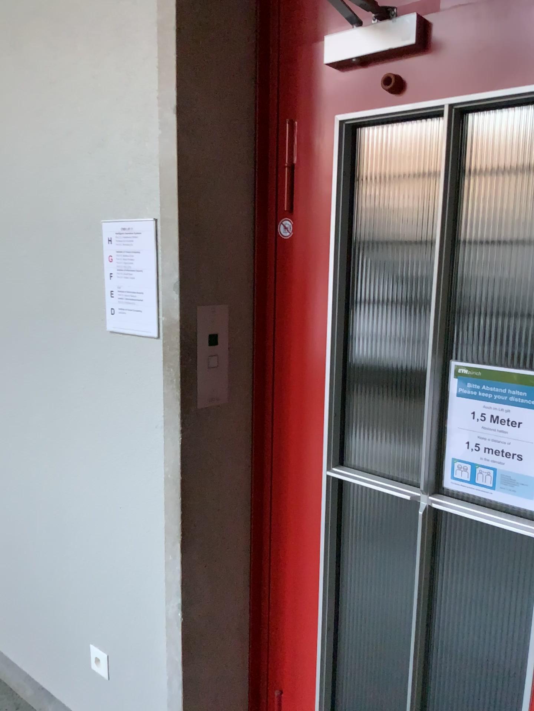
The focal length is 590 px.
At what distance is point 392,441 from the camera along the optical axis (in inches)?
99.1

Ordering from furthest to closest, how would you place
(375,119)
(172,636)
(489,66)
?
(172,636), (375,119), (489,66)

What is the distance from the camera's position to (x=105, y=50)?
152cm

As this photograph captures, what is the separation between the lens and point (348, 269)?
6.78ft

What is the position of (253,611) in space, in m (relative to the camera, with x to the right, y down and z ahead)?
(-0.04, 0.77, 1.72)

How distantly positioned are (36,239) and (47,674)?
5.02 ft

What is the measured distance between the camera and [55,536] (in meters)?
1.96

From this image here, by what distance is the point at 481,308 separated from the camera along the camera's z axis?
11.6 feet

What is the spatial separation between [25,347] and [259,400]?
851mm

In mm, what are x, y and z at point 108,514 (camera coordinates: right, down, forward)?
(-466, 492, 1755)

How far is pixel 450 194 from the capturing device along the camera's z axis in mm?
1260

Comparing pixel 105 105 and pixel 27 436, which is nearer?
pixel 105 105

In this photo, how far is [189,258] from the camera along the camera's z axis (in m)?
1.42

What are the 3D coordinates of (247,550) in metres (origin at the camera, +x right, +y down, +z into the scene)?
(-0.05, 0.58, 1.69)

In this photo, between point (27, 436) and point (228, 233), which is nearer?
point (228, 233)

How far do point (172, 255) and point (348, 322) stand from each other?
2.59 ft

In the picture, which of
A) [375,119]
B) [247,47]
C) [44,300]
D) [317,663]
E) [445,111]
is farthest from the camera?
[44,300]

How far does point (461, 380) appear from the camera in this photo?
1.31 m

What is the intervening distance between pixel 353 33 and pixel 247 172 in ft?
1.31

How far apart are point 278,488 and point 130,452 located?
0.42 metres

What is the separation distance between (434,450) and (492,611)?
3036 millimetres

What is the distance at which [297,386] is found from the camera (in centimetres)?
154

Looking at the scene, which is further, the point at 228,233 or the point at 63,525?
the point at 63,525
